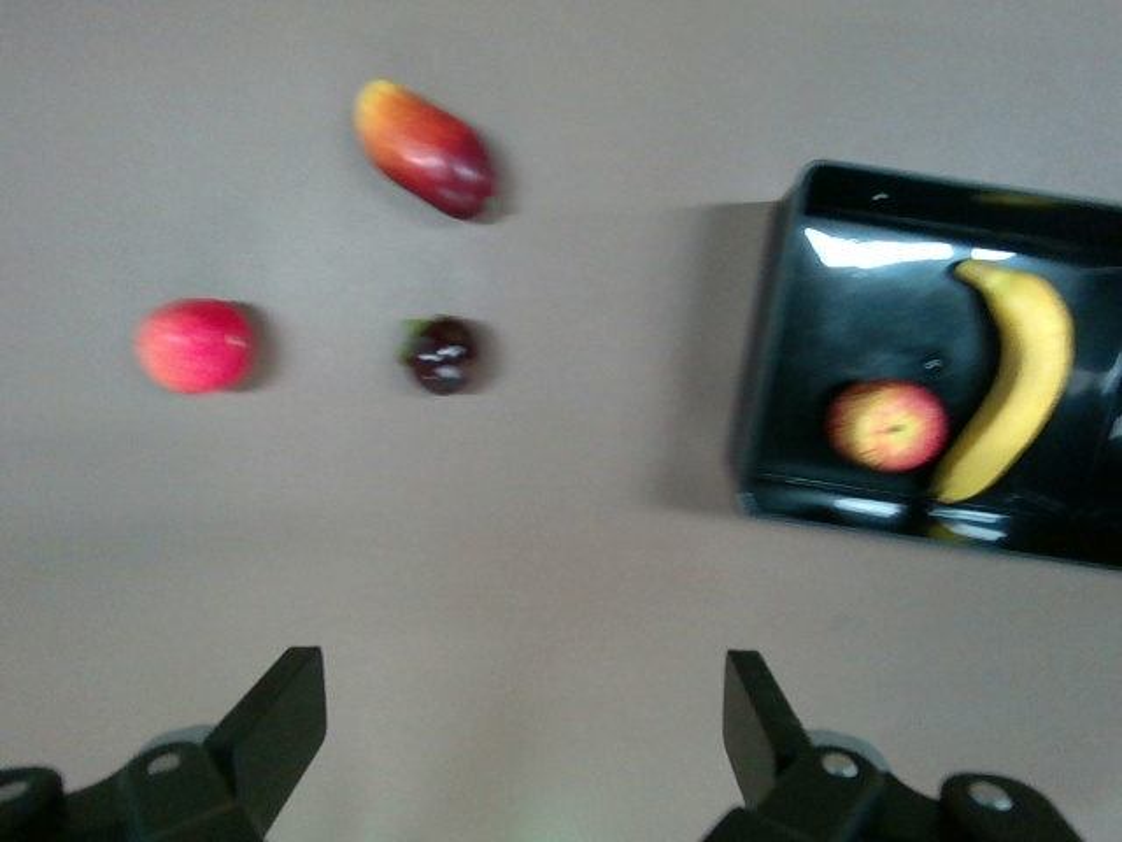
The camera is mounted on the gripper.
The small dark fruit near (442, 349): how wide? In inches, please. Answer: About 2.2 in, judging by the image.
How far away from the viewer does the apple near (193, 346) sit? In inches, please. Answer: Somewhere near 20.0 in.
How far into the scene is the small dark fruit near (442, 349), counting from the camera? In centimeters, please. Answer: It's about 51.4 cm away.
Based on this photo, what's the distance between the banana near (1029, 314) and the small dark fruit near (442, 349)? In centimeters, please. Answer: 44.3 cm or so.
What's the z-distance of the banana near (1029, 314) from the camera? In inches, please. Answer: Looks like 19.9 in.
